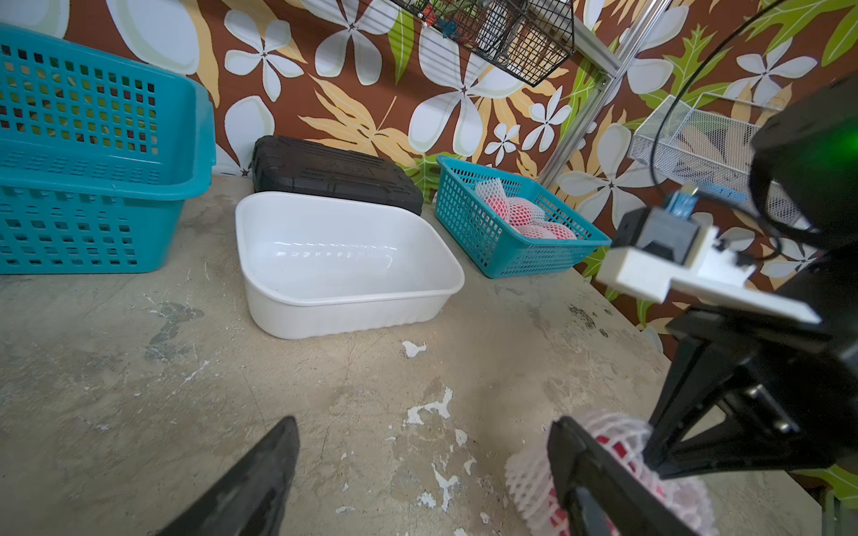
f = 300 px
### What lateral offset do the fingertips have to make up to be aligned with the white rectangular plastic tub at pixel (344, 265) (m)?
0.108m to the left

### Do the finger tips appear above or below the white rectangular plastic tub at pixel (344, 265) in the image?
Below

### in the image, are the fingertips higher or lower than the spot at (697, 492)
Higher

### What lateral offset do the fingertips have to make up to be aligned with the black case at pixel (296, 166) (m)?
0.173m to the left

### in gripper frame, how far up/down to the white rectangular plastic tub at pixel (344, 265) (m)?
0.090m down

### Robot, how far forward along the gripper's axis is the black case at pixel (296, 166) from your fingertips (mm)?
About 349mm

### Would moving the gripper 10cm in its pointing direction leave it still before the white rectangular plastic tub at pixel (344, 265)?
Yes

